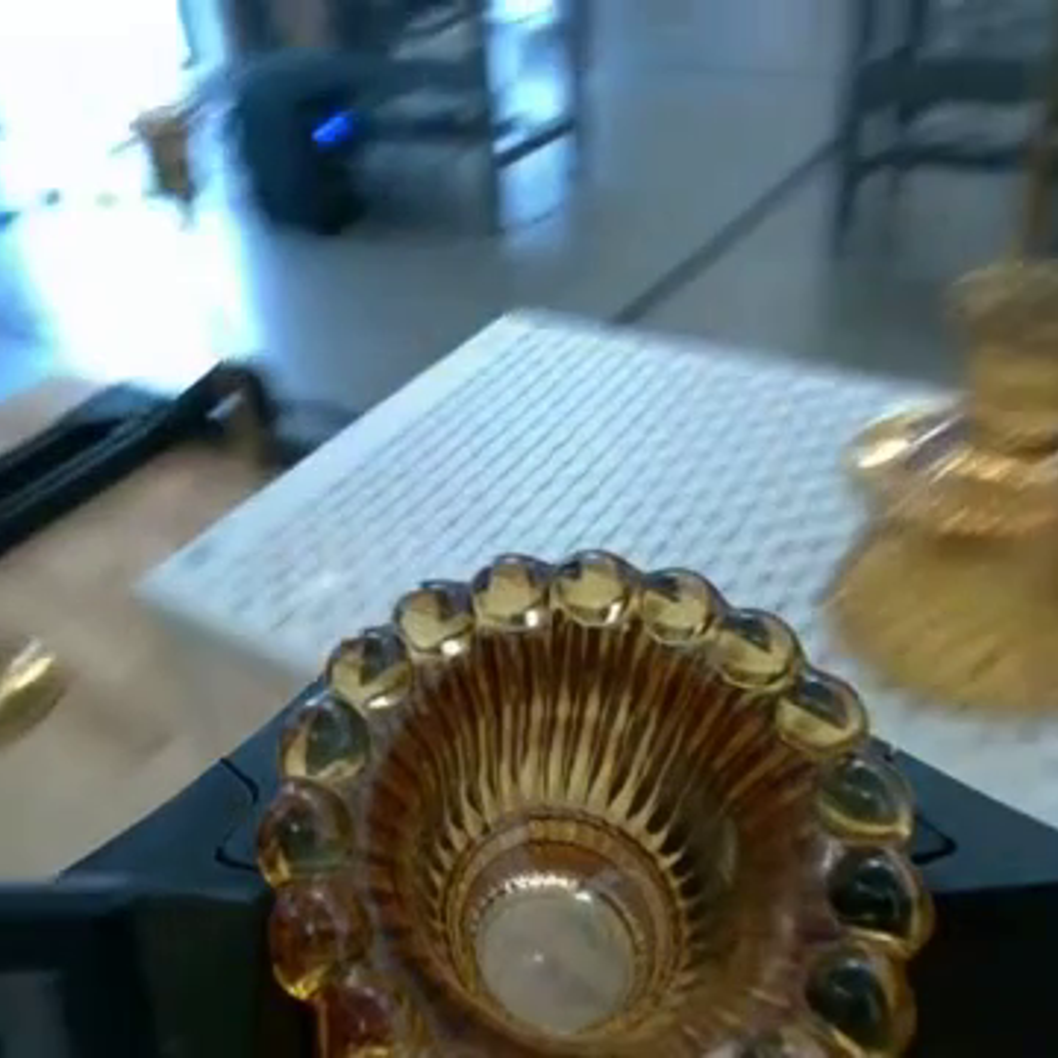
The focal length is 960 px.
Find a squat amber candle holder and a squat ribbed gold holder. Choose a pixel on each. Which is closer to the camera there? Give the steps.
Squat amber candle holder: pixel (592, 812), depth ~ 7.5 cm
Squat ribbed gold holder: pixel (971, 603), depth ~ 22.4 cm
Depths: 7.5 < 22.4
Answer: squat amber candle holder
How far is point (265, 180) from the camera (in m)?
3.567
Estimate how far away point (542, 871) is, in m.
0.075
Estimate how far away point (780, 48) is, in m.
4.228
